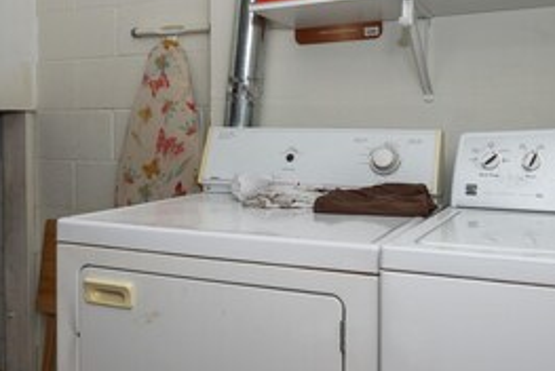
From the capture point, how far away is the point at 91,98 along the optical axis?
8.42 feet

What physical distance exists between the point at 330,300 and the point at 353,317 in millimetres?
47

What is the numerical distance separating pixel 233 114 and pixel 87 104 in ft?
2.66

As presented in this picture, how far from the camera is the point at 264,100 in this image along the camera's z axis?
2145 millimetres

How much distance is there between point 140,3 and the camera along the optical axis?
2459mm

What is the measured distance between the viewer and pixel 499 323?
1.04 m

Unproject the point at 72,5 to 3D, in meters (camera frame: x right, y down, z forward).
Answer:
(-0.83, -0.73, 2.59)

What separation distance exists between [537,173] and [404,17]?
1.62 ft

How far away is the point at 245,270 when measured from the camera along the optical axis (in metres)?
1.20

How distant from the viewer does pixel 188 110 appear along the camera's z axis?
2.29m

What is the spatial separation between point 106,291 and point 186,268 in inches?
7.6

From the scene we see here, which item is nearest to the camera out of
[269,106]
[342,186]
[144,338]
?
[144,338]

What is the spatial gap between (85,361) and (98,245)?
0.24 m

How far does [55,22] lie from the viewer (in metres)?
2.63

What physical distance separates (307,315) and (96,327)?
1.47 feet

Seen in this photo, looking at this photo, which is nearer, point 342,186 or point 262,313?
point 262,313

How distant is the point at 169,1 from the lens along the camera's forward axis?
2401mm

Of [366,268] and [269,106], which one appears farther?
[269,106]

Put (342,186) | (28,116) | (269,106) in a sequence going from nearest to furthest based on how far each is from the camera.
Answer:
(342,186), (269,106), (28,116)

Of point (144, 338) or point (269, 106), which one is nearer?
point (144, 338)

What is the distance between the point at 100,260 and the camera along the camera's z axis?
4.30 feet

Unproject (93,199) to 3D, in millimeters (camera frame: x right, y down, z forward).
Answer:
(-730, 54, 2576)

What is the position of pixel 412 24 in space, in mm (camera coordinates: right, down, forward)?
(332, -409, 1728)
